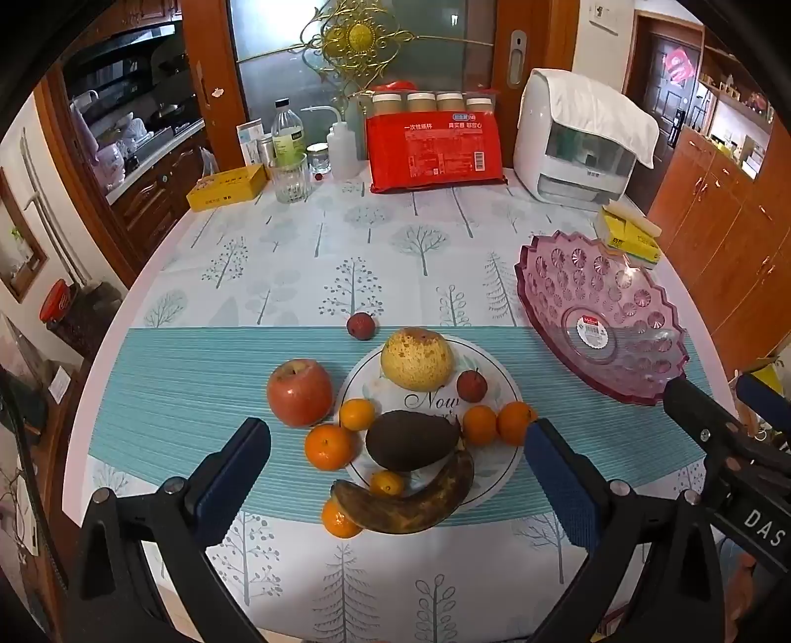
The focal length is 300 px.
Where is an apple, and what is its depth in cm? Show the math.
Location: (297, 387)
Opposite edges: (291, 360), (307, 426)
Span in pixels = √((307 - 291)² + (426 - 360)²) = 68 px
Real span ≈ 6.6 cm
Depth = focal length × real span / span in pixels = 300 × 6.6 / 68 = 29.1 cm
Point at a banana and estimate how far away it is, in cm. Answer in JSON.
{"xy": [383, 514], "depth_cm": 20.6}
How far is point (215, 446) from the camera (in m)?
0.28
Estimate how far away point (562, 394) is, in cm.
31.2
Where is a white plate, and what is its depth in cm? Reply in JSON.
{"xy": [495, 461], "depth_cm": 27.4}
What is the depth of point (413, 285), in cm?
40.7
